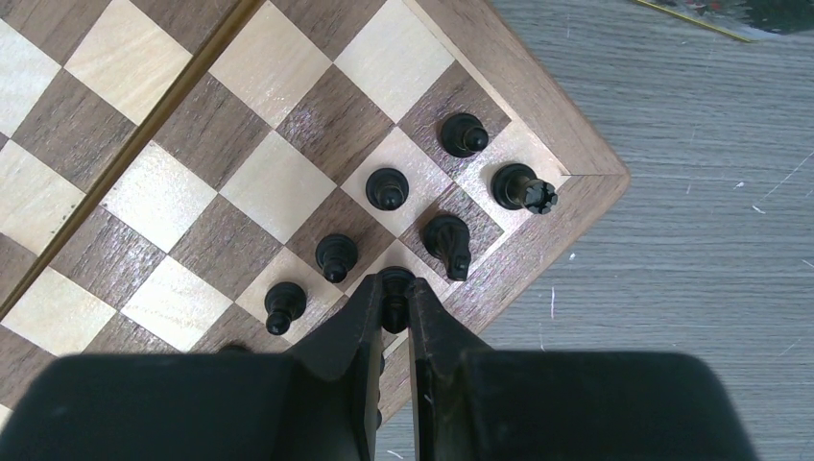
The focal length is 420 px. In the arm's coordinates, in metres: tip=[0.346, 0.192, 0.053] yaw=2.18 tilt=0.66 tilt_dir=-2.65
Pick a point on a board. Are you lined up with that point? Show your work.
Board: pixel (318, 105)
Where the gripper would land if lowered vertically: (390, 273)
Error right in the image ≈ -0.025 m
Error up in the image ≈ 0.062 m
Image right, in the arm's axes = (cos(yaw), sin(yaw)) = (cos(2.18), sin(2.18)) = (-0.572, 0.820)
Image up, in the arm's axes = (-sin(yaw), cos(yaw)) = (-0.820, -0.572)
Move = error right × image right + error up × image up = -0.025 × (-0.572, 0.820) + 0.062 × (-0.820, -0.572) = (-0.037, -0.056) m
New position = tip + move = (0.346, 0.192) + (-0.037, -0.056) = (0.309, 0.136) m
Distance to move = √((-0.037)² + (-0.056)²) = 0.067 m
Lined up (within 0.02 m)? 0.067 ≥ 0.02, so no
